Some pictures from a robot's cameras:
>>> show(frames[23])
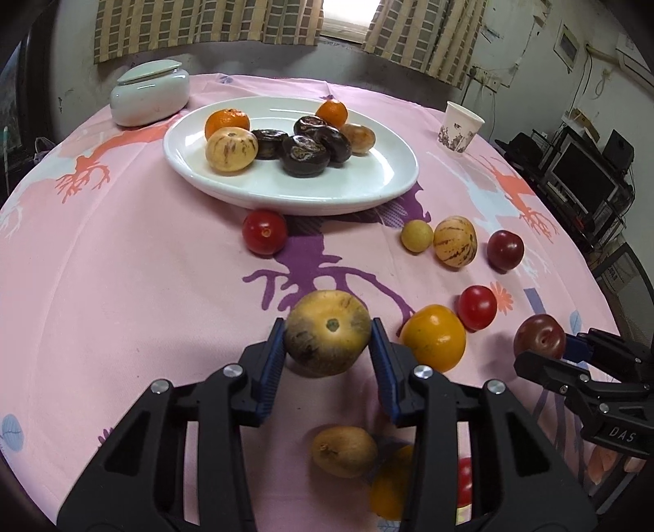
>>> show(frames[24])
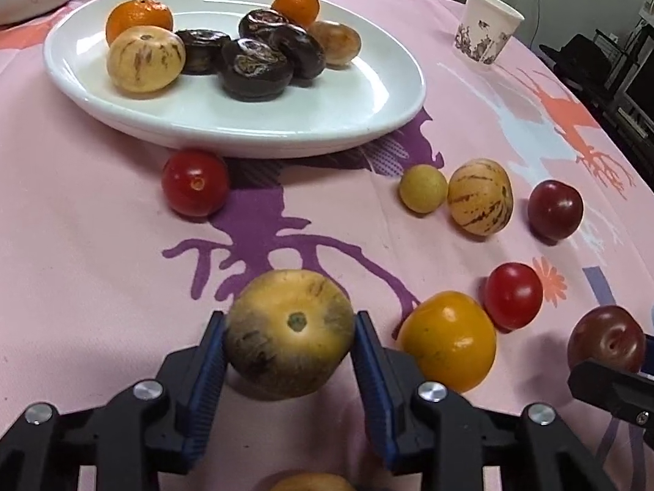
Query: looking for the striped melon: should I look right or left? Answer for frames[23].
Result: right
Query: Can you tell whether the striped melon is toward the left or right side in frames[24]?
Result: right
